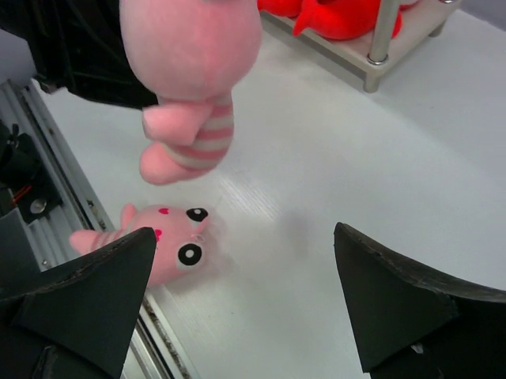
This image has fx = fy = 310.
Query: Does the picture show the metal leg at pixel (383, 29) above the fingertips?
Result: Yes
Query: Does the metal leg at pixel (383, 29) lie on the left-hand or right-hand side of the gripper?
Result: Right
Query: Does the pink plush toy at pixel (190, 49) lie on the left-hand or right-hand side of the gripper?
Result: Left
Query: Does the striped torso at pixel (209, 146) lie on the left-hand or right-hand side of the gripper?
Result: Left
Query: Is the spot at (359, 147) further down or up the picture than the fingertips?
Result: Up
